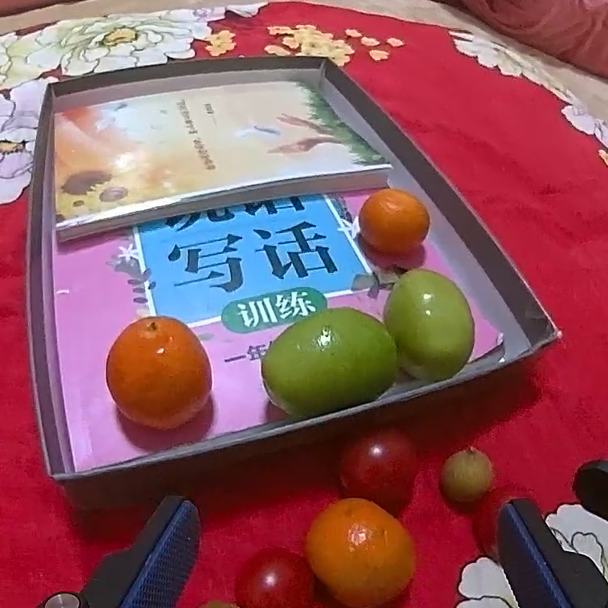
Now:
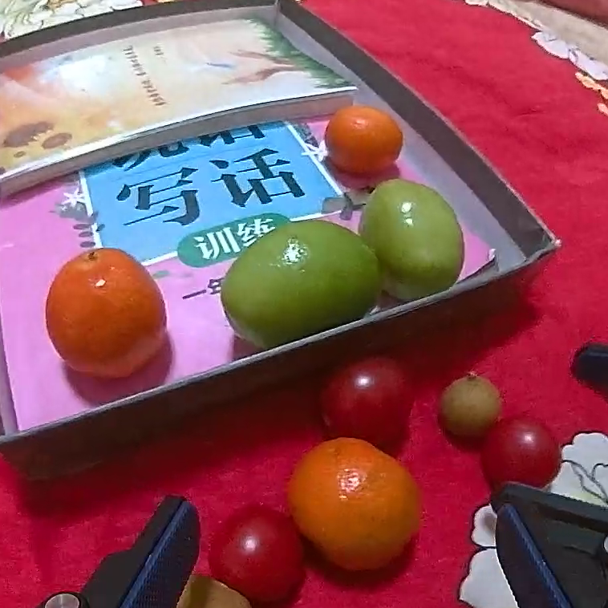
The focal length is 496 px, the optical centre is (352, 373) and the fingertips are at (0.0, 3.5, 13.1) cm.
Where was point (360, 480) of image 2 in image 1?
[367, 536]
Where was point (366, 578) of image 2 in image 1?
out of view
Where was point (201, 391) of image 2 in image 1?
[238, 449]
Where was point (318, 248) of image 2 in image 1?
[346, 336]
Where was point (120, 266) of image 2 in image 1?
[177, 336]
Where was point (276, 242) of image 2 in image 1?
[311, 328]
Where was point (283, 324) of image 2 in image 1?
[313, 400]
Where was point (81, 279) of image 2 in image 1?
[143, 346]
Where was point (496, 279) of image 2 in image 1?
[499, 367]
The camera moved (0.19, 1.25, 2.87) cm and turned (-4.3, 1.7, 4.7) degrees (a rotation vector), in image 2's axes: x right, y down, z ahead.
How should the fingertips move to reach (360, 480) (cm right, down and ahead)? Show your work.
Match in image 1: (367, 536)
Lens distortion: too large to triangulate
Estimated depth: about 14.0 cm
Right of the camera = (x - centre x) * depth / focal length = (360 - 352) * 14.0 / 496 = 0.2 cm
Down from the camera = (y - centre y) * depth / focal length = (480 - 373) * 14.0 / 496 = 3.0 cm
Offset = (right, down, depth) - fingertips = (0.2, 3.0, 14.0) - (0.0, 3.5, 13.1) = (0.2, -0.5, 0.9) cm
Between the fingers? maybe
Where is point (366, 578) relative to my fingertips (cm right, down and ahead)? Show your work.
Match in image 1: out of view, so can't triangulate
Estimated depth: about 15.2 cm
Right of the camera: about 0.5 cm
Down from the camera: about 6.7 cm
Offset = (right, down, depth) - fingertips = (0.5, 6.7, 15.2) - (0.0, 3.5, 13.1) = (0.5, 3.2, 2.1) cm
Between the fingers? no
